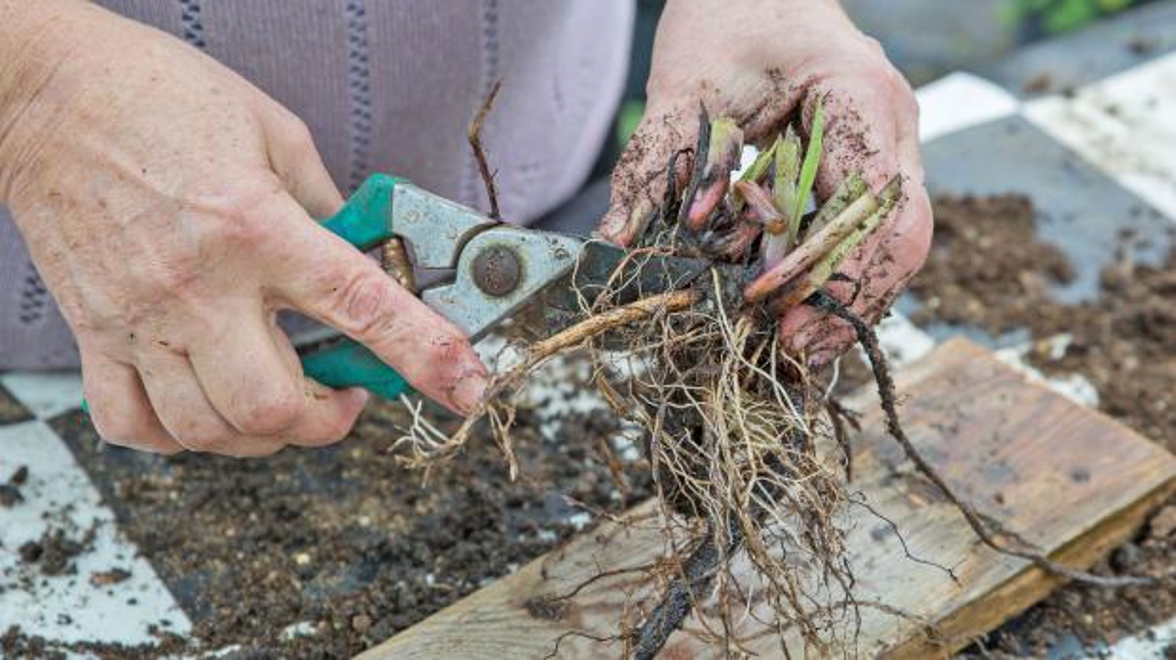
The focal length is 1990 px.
Looking at the picture, what's the actual width of the plant root at (x=480, y=150) (cm)?
=> 0.3 cm
Do you know how wide the green shoot at (x=808, y=169) is (cm)?
=> 0.6 cm
Actual length of the green shoot at (x=808, y=169), please. Report lengths in cm.
=> 5.0 cm
What's the camera's distance to the pruning shears (cm)?
=> 69.5 cm
How long is the plant root at (x=480, y=150) (cm)?
=> 4.8 cm
What's the camera depth reading for the green shoot at (x=808, y=169) (cm)?
=> 70.7 cm
